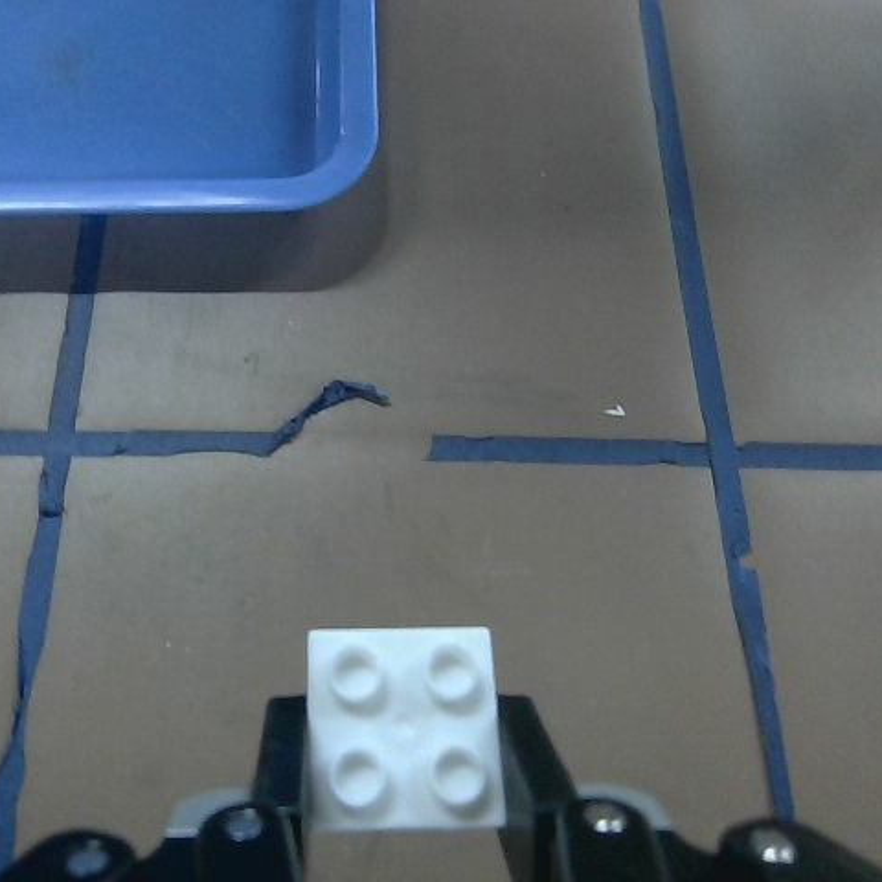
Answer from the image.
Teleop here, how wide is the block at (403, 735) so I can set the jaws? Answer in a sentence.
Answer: Side to side, the width of the block at (403, 735) is about 0.031 meters.
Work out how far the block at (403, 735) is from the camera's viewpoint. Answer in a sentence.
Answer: From the viewpoint of this photo, the block at (403, 735) is 0.141 meters away.
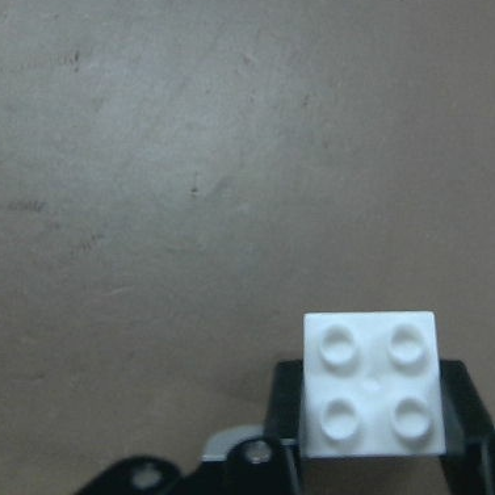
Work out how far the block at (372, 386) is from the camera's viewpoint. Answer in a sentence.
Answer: From the viewpoint of this photo, the block at (372, 386) is 0.142 meters away.
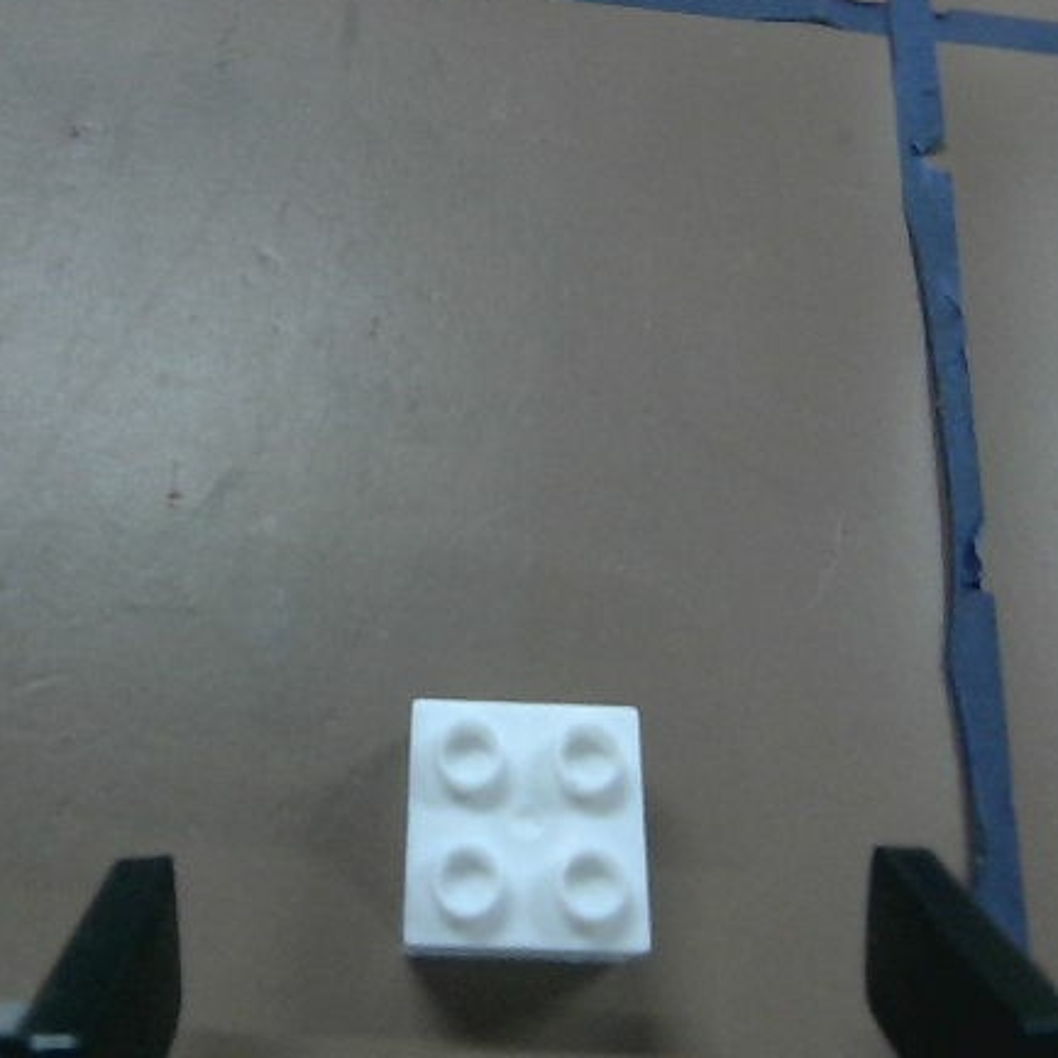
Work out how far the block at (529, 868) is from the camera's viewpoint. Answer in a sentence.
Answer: From the viewpoint of this photo, the block at (529, 868) is 0.148 meters away.
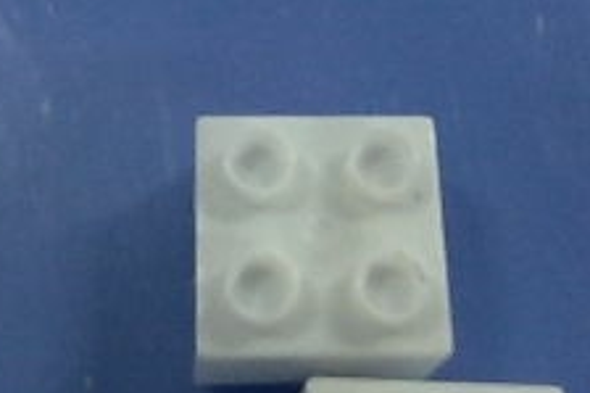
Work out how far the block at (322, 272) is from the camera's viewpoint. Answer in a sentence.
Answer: From the viewpoint of this photo, the block at (322, 272) is 0.157 meters away.
